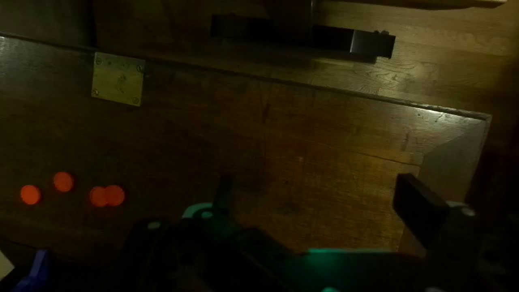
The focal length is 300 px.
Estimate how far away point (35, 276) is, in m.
0.458
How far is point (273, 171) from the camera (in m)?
0.410
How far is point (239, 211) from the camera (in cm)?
42.7
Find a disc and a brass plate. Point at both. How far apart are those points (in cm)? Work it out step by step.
Disc: pixel (63, 181), depth: about 47.0 cm
Brass plate: pixel (118, 79), depth: about 43.0 cm
Difference in the image plane: about 18.6 cm
Depth difference = 47.0 - 43.0 = 4.0 cm
Total distance = sqrt(difference in the image plane^2 + depth difference^2) = sqrt(18.6^2 + 4.0^2) = 19.0 cm
